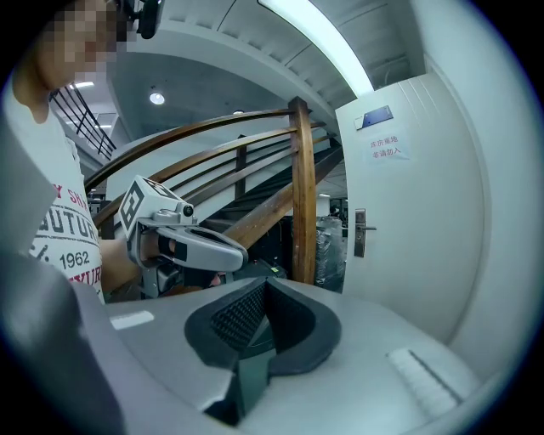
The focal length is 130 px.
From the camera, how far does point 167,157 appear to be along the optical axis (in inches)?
63.78

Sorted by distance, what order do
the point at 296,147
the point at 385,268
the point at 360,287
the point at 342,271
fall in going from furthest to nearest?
1. the point at 342,271
2. the point at 296,147
3. the point at 360,287
4. the point at 385,268

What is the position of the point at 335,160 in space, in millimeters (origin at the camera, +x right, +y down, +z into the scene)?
(985, -868, 1769)

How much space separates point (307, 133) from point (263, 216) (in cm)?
93.1

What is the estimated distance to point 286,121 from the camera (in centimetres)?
269.8

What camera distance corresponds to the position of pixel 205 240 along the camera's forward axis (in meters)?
0.127

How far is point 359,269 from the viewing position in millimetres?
795

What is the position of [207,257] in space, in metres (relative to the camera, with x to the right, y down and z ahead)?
(-0.064, 0.041, 0.118)

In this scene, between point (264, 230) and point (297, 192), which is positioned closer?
point (264, 230)

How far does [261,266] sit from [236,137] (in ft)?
7.934

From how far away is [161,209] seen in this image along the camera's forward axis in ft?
0.467

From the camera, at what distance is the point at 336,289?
5.453 feet

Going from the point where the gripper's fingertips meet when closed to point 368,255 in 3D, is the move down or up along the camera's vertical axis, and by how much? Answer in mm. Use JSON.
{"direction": "down", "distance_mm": 220}

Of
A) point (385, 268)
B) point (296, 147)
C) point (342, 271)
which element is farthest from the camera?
point (342, 271)

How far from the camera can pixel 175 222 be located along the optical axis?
0.494 ft

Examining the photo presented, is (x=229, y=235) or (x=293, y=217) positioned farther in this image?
(x=293, y=217)

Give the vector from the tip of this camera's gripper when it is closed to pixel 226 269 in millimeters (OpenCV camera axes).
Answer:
(-37, 0, 12)

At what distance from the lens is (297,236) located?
1.149 m

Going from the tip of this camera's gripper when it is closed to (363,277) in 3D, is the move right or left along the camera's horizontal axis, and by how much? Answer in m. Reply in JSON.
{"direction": "right", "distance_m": 0.677}

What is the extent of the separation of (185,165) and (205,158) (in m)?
0.115

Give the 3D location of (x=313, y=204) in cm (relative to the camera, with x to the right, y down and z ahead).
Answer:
(38.2, -11.0, 113.6)

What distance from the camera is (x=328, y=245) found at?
5.051ft

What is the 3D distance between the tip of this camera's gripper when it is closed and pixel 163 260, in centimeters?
14.1

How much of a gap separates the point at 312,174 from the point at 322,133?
1.644 metres

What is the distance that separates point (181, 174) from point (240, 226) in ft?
5.345

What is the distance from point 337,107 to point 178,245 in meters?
2.237

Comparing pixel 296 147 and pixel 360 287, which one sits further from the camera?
pixel 296 147
